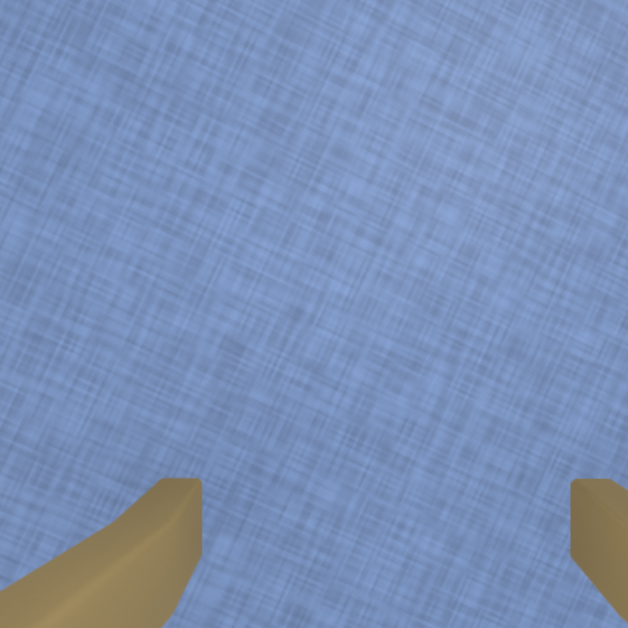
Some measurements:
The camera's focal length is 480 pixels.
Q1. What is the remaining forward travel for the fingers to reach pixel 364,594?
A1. about 0.9 cm

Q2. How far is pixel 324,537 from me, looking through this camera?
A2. about 11.0 cm

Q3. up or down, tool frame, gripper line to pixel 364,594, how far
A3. down: 2.2 cm

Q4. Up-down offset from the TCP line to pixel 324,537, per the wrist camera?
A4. down: 0.8 cm

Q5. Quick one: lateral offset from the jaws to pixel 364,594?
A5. left: 0.4 cm

